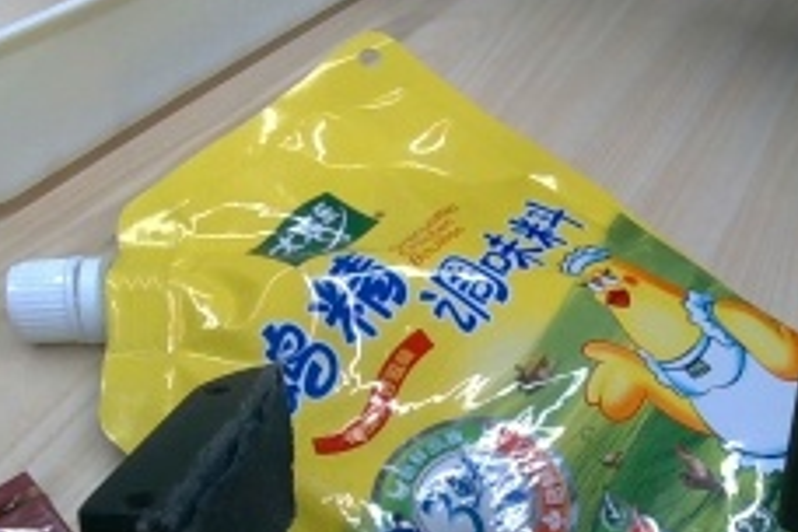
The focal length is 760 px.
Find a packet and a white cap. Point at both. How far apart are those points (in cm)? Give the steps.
Packet: at (540, 383), depth: about 17.9 cm
White cap: at (57, 302), depth: about 17.8 cm
Difference in the image plane: about 11.5 cm
Depth difference = 17.9 - 17.8 = 0.1 cm
Straight-line distance = sqrt(difference in the image plane^2 + depth difference^2) = sqrt(11.5^2 + 0.1^2) = 11.5 cm
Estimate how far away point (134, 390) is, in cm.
17.3
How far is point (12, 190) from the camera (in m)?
0.203
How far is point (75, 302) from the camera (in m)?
0.179
